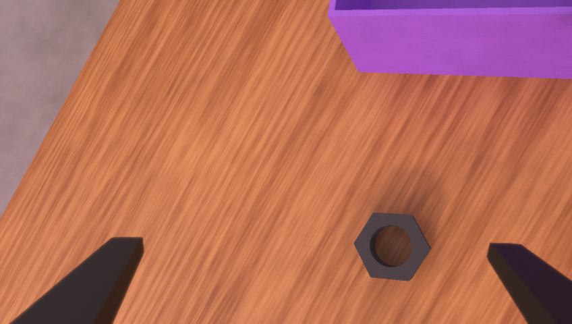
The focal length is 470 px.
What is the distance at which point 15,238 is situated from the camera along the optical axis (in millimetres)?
335

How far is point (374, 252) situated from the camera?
9.58 inches

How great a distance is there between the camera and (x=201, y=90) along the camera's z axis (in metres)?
0.304

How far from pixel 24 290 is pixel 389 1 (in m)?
0.304

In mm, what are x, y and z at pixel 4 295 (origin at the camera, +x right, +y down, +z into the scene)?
(-197, 93, 330)

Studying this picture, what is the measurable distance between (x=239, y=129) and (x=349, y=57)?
0.079m

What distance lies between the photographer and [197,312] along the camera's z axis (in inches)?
11.01

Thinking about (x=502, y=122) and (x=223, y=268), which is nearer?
(x=502, y=122)

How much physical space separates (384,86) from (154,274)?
0.587 feet

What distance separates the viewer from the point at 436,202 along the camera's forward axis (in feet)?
0.804

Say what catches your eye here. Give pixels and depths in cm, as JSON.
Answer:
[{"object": "nut", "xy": [372, 256], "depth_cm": 23.5}]

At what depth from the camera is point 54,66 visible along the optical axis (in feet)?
2.049

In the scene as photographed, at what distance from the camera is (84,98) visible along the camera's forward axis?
0.335 metres

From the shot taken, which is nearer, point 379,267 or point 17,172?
point 379,267

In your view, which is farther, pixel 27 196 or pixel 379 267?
pixel 27 196

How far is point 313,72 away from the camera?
280 mm

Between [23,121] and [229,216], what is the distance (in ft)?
1.552

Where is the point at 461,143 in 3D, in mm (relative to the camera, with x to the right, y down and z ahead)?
(91, -10, 246)
